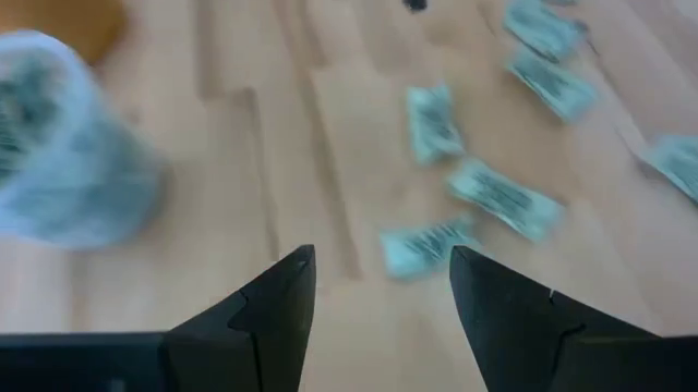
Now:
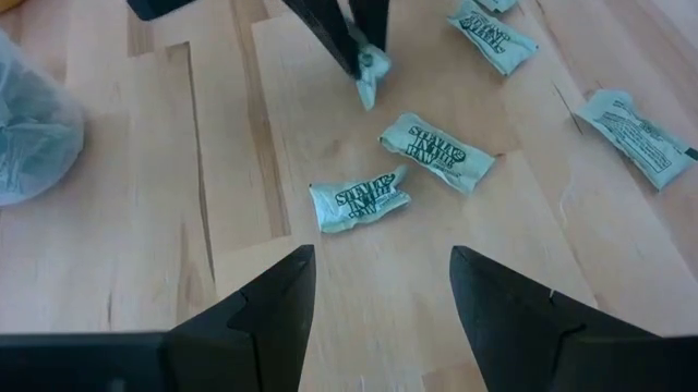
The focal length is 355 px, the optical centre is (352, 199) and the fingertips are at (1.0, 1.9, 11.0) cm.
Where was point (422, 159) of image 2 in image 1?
[490, 206]
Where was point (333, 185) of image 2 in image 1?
[402, 231]
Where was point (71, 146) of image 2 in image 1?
[147, 192]
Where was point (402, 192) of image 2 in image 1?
[472, 238]
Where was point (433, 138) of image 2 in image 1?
[498, 185]
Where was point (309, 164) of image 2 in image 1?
[377, 210]
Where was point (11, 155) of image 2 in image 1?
[93, 203]
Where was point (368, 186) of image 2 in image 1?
[436, 233]
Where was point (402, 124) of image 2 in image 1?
[468, 170]
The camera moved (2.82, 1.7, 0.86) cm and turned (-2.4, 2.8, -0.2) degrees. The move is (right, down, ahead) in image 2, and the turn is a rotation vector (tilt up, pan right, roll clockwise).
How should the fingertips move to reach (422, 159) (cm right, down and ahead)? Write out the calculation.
In image 1: (490, 206)
Lens distortion: small
Without the rotation = (490, 206) rotated by (2.4, -2.8, 0.2) degrees = (470, 192)
Disparity in x = 470 - 422 = 48 px
Pixels from centre = 470 - 352 = 118 px
Depth = (focal length · move right - pixels from centre · move ahead) / disparity = (355 · 2.82 - 118 · 0.86) / 48 = (1001.1 - 101.48) / 48 = 899.62 / 48 = 18.7 cm
Right of the camera = (x - centre x) · depth / focal length = (422 - 352) · 18.7 / 355 = 3.7 cm
Down from the camera = (y - centre y) · depth / focal length = (159 - 199) · 18.7 / 355 = -2.1 cm
Offset = (right, down, depth) - fingertips = (3.7, -2.1, 18.7) - (1.0, 1.9, 11.0) = (2.7, -4.0, 7.7) cm
Is that point where the fingertips would close? no
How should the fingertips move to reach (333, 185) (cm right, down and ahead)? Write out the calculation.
In image 1: (402, 231)
Lens distortion: small
Without the rotation = (402, 231) rotated by (2.4, -2.8, 0.2) degrees = (384, 216)
Disparity in x = 384 - 333 = 51 px
Pixels from centre = 384 - 352 = 32 px
Depth = (focal length · move right - pixels from centre · move ahead) / disparity = (355 · 2.82 - 32 · 0.86) / 51 = (1001.1 - 27.52) / 51 = 973.58 / 51 = 19.1 cm
Right of the camera = (x - centre x) · depth / focal length = (333 - 352) · 19.1 / 355 = -1.0 cm
Down from the camera = (y - centre y) · depth / focal length = (185 - 199) · 19.1 / 355 = -0.8 cm
Offset = (right, down, depth) - fingertips = (-1.0, -0.8, 19.1) - (1.0, 1.9, 11.0) = (-2.0, -2.7, 8.1) cm
Is that point where the fingertips would close? no
